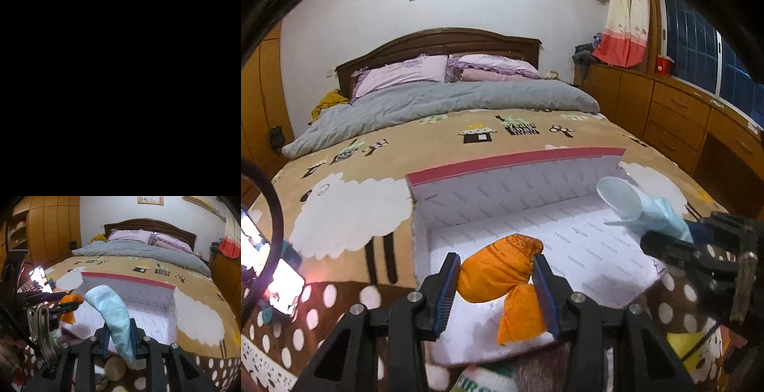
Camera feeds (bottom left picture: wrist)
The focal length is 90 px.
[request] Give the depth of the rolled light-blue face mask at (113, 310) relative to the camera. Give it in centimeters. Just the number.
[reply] 9.9
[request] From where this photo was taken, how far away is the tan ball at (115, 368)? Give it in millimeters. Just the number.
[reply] 128
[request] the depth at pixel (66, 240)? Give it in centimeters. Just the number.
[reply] 176.0
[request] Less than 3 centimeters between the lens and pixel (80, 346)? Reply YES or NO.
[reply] NO
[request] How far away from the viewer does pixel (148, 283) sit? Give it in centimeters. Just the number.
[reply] 21.2
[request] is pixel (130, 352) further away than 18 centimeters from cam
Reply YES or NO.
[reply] NO
